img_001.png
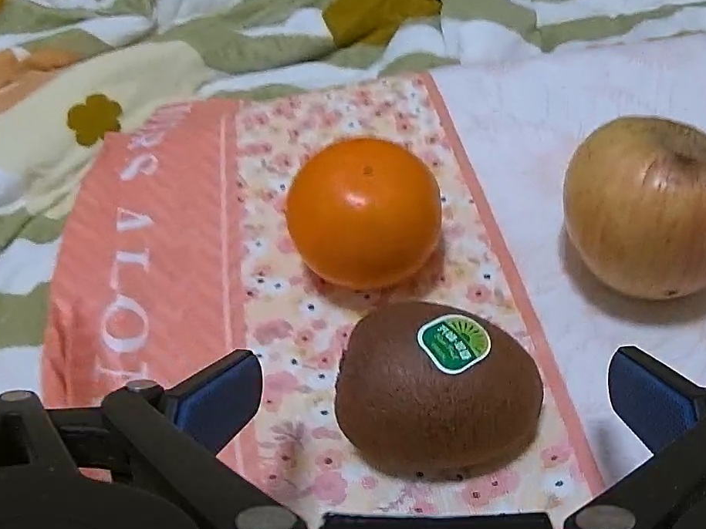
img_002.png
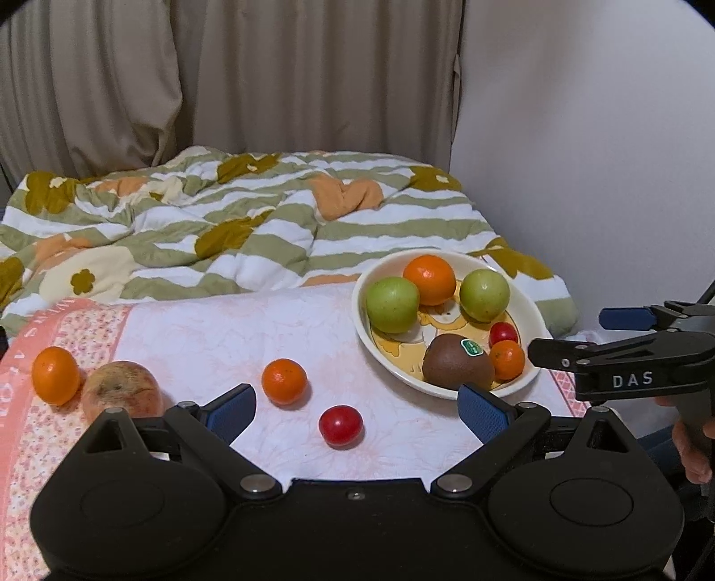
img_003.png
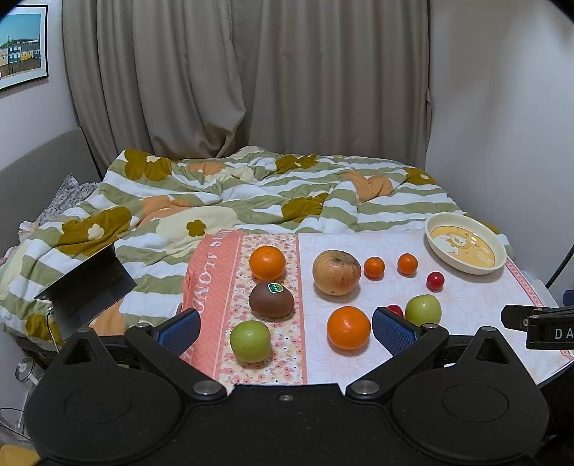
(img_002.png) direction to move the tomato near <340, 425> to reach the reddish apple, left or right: left
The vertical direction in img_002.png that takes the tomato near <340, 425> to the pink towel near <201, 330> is up.
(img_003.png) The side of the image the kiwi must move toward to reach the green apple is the right.
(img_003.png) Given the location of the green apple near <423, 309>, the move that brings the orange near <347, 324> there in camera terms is 0.11m right, 0.01m up and 0.00m forward.
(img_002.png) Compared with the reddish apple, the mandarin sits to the right in the photo.
